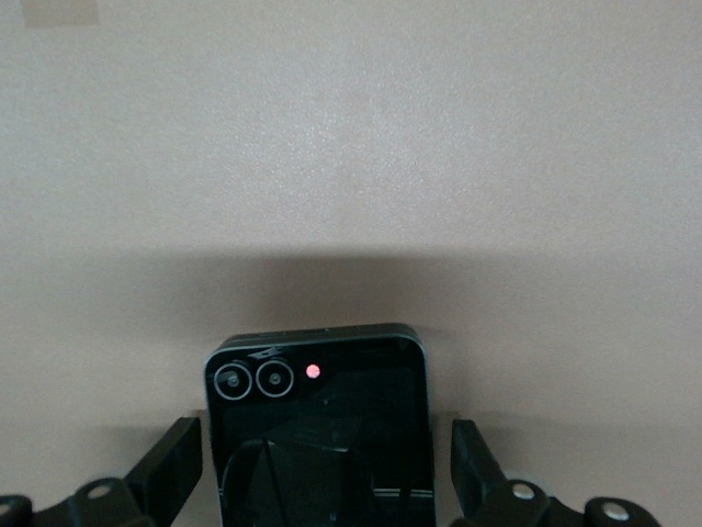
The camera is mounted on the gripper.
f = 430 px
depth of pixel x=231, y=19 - 13.5 cm
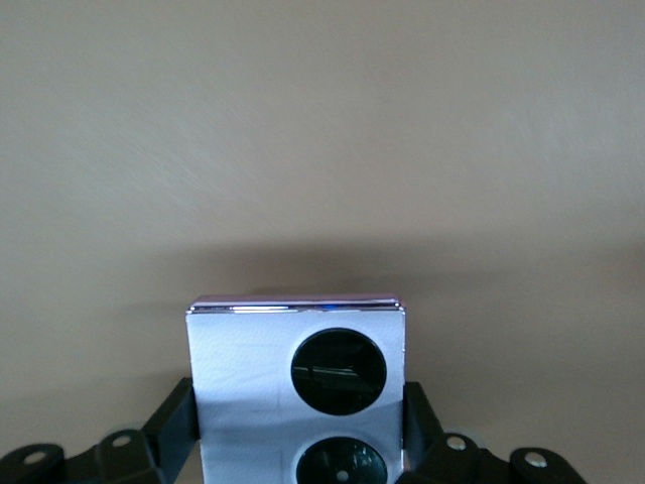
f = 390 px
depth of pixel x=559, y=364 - 21.7 cm
